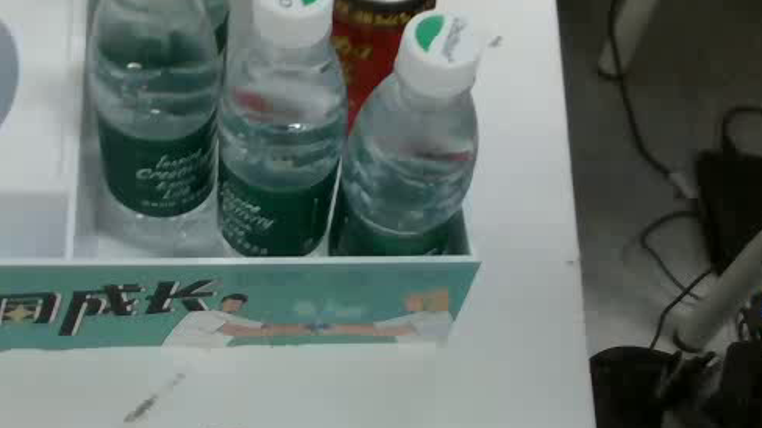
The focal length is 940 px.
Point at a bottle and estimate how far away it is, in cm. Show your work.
Position in the image: (283, 116)
Edge pixels: (220, 108), (345, 108)
Size in the image = 345 - 220 = 125 px
True size ≈ 5.5 cm
Distance = focal length · true size / size in the image = 940 · 5.5 / 125 = 41.4 cm
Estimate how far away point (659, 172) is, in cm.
147.6
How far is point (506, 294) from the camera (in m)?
0.54
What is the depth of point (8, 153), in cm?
45.5
